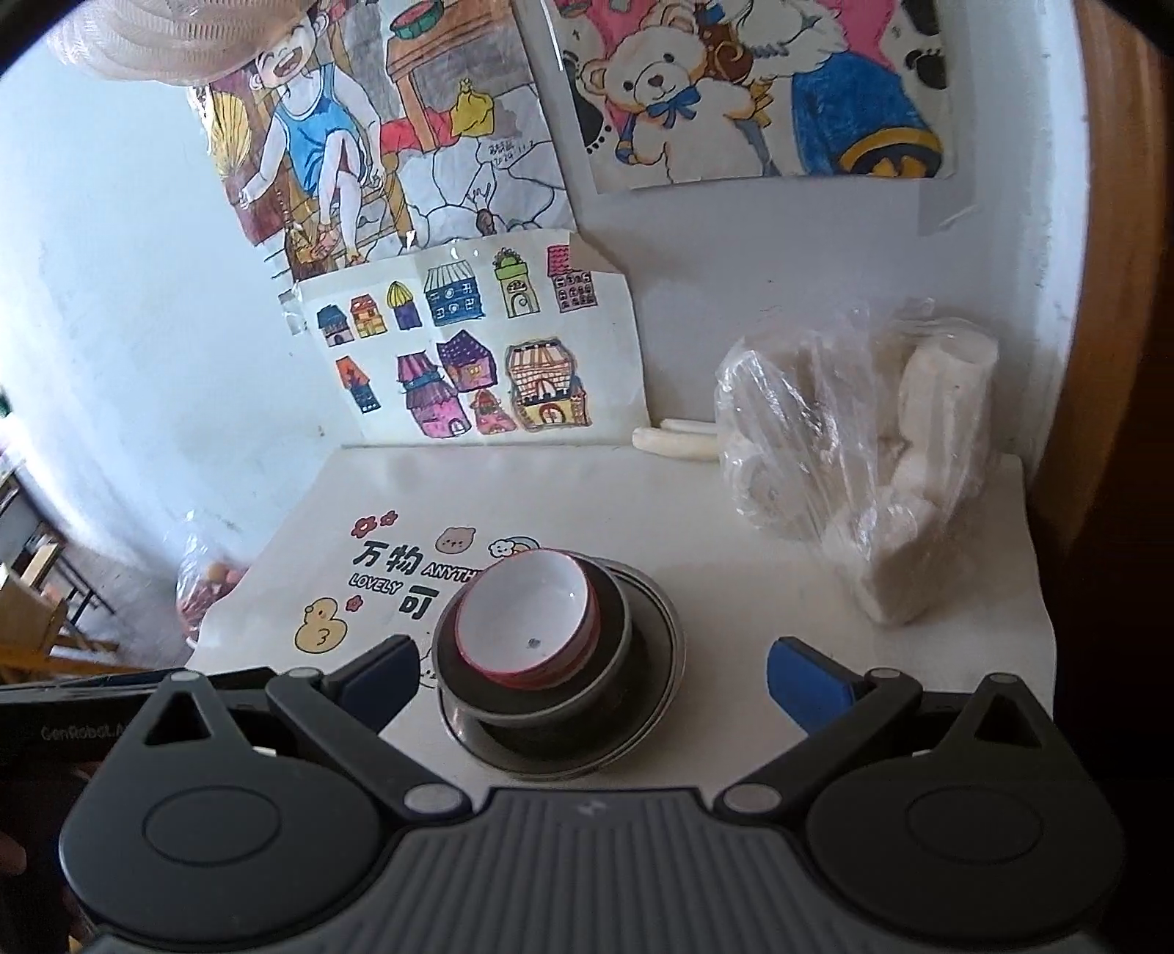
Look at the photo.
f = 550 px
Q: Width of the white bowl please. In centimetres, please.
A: 8.8
